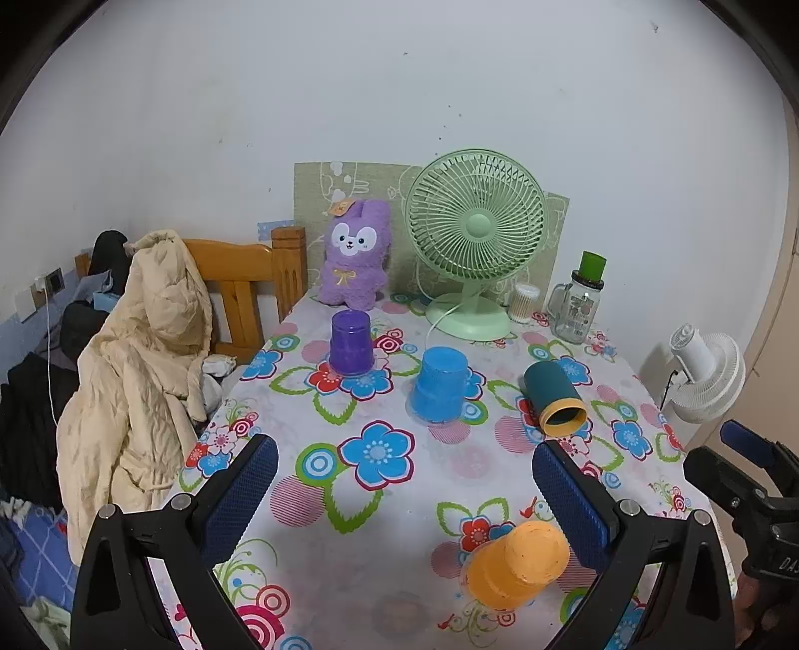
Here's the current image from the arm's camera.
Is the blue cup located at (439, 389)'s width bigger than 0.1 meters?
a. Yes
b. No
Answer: b
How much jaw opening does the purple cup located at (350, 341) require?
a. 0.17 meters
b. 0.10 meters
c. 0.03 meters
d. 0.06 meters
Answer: d
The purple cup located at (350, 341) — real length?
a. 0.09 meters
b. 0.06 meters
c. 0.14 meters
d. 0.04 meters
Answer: a
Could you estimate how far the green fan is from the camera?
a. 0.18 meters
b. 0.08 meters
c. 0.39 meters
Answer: c
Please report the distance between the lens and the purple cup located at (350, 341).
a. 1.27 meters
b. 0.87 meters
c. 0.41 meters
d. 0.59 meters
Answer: c
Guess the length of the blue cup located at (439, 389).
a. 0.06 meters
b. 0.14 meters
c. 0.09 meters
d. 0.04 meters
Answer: c
